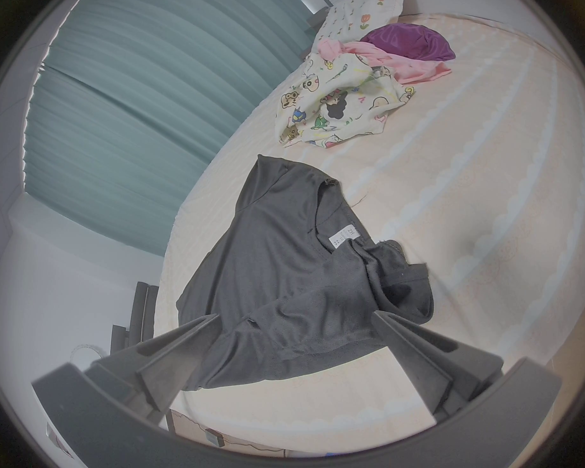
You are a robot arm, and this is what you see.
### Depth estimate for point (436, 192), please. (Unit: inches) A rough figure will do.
~5 in

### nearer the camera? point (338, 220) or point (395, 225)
Point (395, 225)

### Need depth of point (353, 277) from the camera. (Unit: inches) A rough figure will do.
~6 in

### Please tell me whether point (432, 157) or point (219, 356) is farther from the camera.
Point (219, 356)

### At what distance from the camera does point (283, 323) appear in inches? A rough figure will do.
~7 in

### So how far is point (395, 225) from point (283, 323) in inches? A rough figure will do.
~6 in

